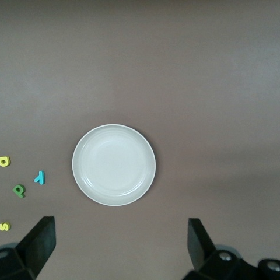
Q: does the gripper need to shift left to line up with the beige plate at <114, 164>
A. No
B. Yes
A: B. Yes
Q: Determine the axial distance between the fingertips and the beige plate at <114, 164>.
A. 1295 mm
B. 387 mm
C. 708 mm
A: B. 387 mm
